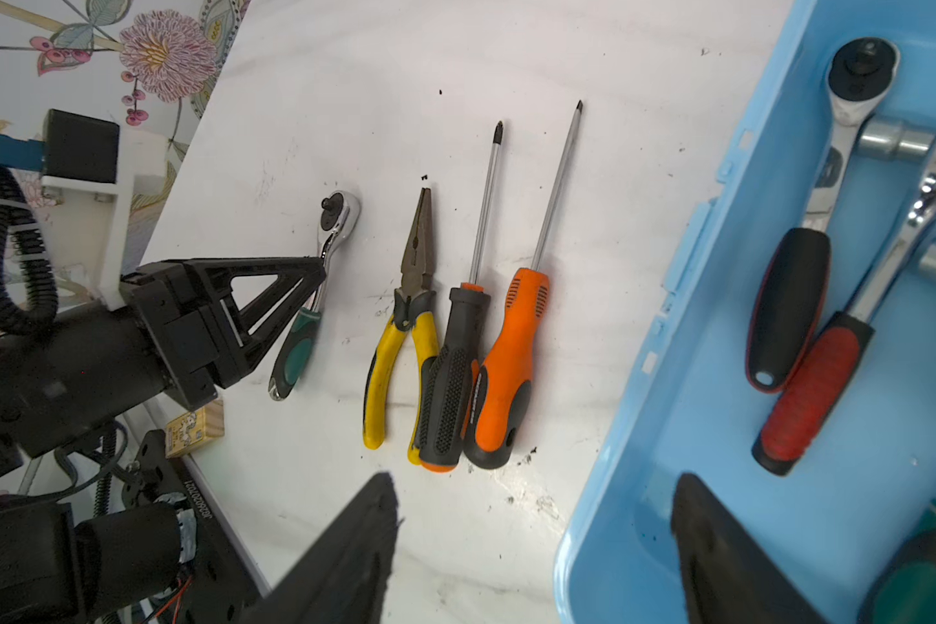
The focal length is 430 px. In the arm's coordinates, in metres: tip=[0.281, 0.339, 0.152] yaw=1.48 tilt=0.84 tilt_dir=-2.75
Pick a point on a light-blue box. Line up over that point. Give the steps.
Light-blue box: pixel (684, 399)
Spot straight below the gripper: (613, 452)
Error right in the image ≈ 0.016 m
Error up in the image ≈ 0.013 m
Image right, in the arm's axes = (cos(yaw), sin(yaw)) = (cos(1.48), sin(1.48)) = (0.091, 0.996)
Image up, in the arm's axes = (-sin(yaw), cos(yaw)) = (-0.996, 0.091)
Move = error right · image right + error up · image up = 0.016 · (0.091, 0.996) + 0.013 · (-0.996, 0.091) = (-0.011, 0.017) m
Target = tip + move = (0.281, 0.339) + (-0.011, 0.017) = (0.270, 0.356) m
Distance to move = √((-0.011)² + 0.017²) = 0.02025 m
Lined up before the move (within 0.02 m)? 0.02025 ≥ 0.02, so no
